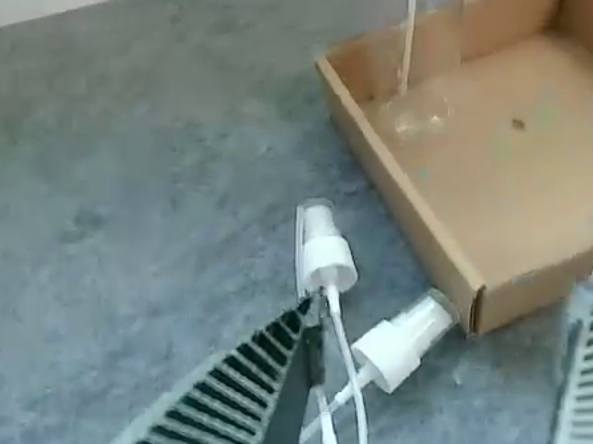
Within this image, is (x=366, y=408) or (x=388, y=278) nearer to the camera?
(x=366, y=408)

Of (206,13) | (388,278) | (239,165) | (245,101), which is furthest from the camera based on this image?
(206,13)

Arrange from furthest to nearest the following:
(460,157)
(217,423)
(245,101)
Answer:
(245,101) > (460,157) > (217,423)

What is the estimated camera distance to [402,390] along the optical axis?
0.762 ft

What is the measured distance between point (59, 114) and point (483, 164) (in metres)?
0.246

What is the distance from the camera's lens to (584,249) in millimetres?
207

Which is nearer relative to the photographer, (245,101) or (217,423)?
(217,423)

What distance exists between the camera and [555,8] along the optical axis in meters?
0.323

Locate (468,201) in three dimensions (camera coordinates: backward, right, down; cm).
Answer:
(-27.7, 8.1, -1.0)

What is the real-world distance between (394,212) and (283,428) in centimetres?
17.4

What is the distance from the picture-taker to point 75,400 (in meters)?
0.257

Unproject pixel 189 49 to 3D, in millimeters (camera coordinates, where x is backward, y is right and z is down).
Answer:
(-383, -67, -108)

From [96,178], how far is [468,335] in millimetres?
211

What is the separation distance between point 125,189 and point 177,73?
90 mm

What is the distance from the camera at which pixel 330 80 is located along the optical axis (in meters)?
0.286

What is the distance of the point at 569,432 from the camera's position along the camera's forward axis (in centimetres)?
8.3

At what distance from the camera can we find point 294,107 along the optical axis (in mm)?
336

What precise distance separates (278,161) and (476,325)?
0.137 meters

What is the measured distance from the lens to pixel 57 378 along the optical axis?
0.264 metres

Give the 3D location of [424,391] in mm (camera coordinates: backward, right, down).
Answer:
(-230, 50, 66)

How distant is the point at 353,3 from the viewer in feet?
1.254

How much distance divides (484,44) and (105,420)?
264mm
